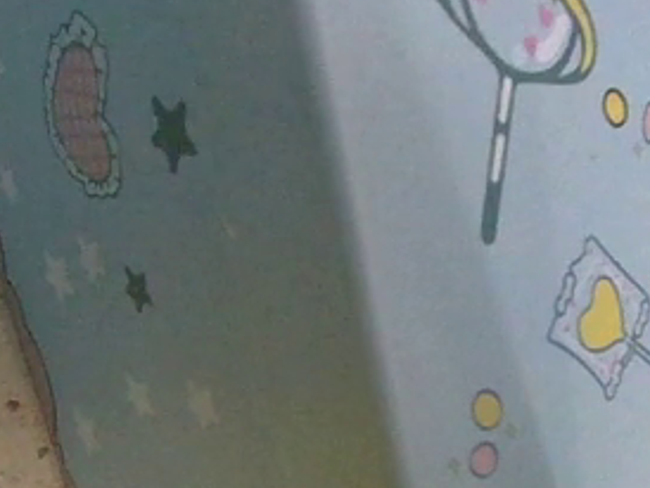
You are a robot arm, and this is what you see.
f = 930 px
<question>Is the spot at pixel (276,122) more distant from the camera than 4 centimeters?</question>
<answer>Yes</answer>
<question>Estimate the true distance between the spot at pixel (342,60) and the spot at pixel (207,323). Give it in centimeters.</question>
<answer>3.1 centimeters</answer>
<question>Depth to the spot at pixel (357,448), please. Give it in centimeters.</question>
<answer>7.4 centimeters</answer>
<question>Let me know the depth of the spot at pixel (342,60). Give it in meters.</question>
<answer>0.064 meters</answer>
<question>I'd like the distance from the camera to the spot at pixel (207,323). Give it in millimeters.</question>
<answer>85 millimeters</answer>
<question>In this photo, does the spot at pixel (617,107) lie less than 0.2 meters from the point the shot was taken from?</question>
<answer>Yes</answer>
